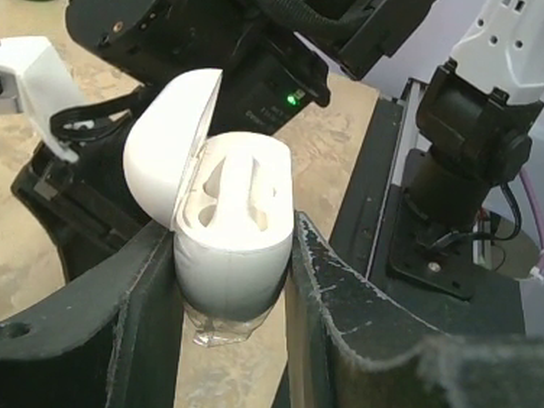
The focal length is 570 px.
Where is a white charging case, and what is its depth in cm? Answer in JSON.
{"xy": [220, 190], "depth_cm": 11.8}
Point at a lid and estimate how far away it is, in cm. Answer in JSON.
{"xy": [165, 139], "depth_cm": 11.3}
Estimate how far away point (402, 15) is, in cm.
25.1
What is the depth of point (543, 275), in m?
0.491
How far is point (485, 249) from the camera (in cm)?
49.6
